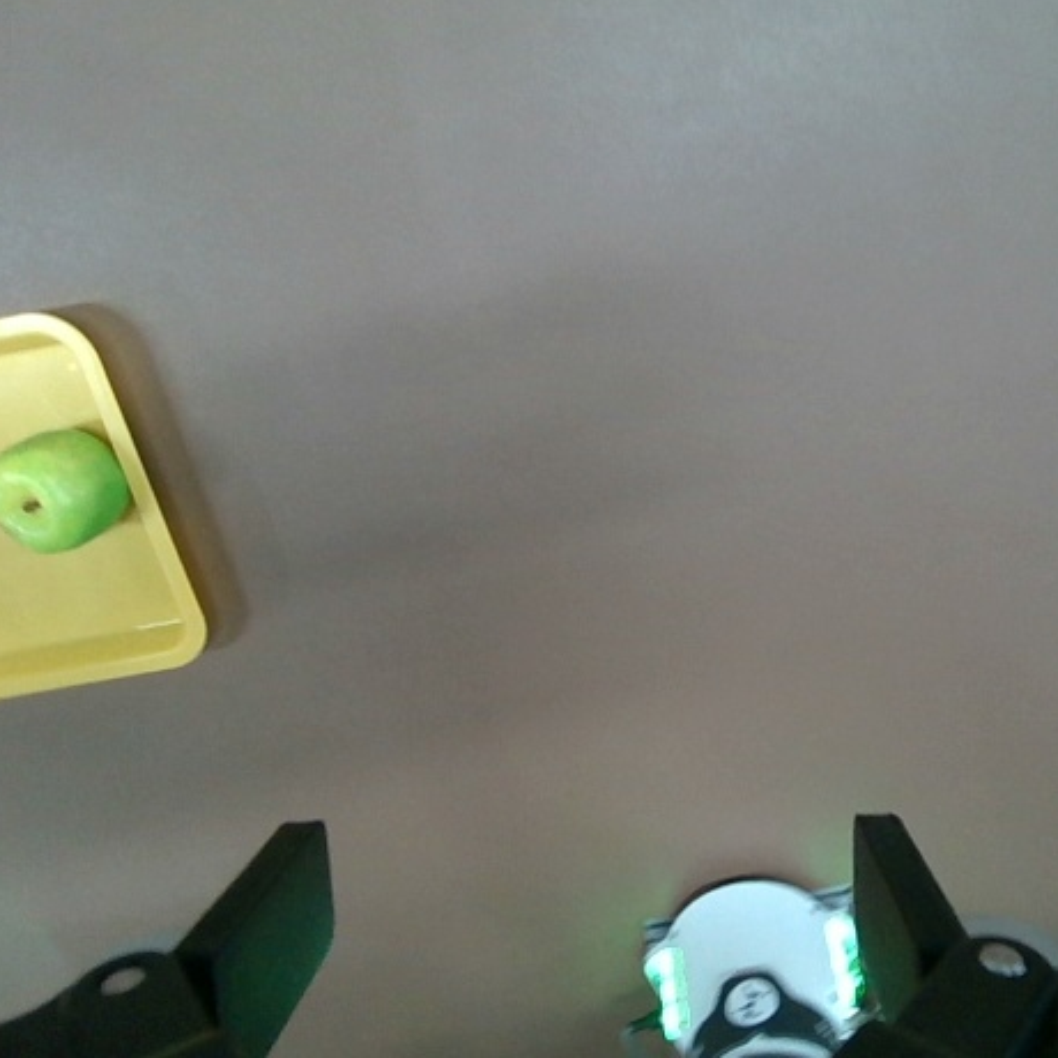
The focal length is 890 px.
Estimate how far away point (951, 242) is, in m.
0.579
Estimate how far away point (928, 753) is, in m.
0.725
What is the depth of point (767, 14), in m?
0.530
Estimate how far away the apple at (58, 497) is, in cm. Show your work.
Actual size ≈ 7.6 cm
Opposite edges: (29, 437), (82, 544)
Size in pixels = √((82 − 29)² + (544 − 437)²) = 119 px
Depth = focal length × actual size / size in pixels = 890 × 7.6 / 119 = 56.8 cm
